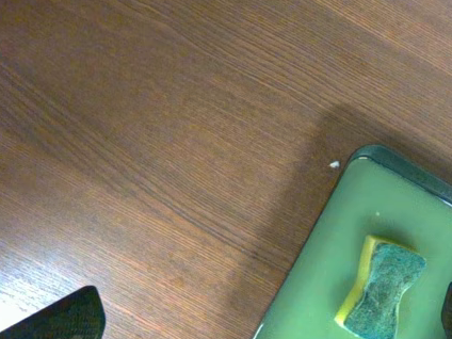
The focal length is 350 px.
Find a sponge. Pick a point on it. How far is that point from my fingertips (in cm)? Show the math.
Where the fingertips would meet: at (272, 303), depth: about 9.5 cm
Sponge: at (392, 265), depth: about 32.4 cm
Ahead = object depth - fingertip depth = 32.4 - 9.5 = 22.9 cm
Right of the fingertips: about 11.0 cm
Down from the fingertips: about 4.6 cm
Total distance = sqrt(ahead^2 + right^2 + down^2) = sqrt(22.9^2 + 11.0^2 + 4.6^2) = 25.8 cm
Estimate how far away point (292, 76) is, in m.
0.363
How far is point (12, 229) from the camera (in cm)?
34.4
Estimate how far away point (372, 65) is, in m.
0.367
